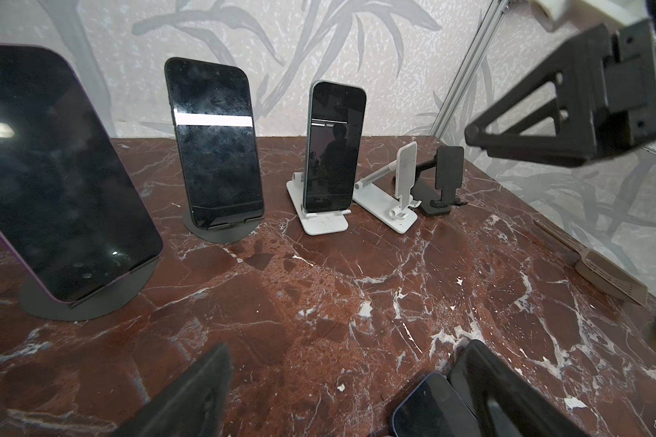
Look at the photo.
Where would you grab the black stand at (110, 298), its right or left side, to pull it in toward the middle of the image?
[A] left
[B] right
B

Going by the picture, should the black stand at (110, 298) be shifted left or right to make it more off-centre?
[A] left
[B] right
A

